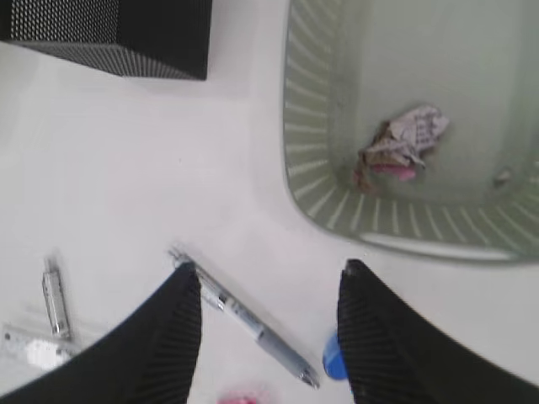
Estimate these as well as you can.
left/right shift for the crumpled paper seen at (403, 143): 8.7 centimeters to the right
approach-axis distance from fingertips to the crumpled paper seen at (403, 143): 14.1 centimeters
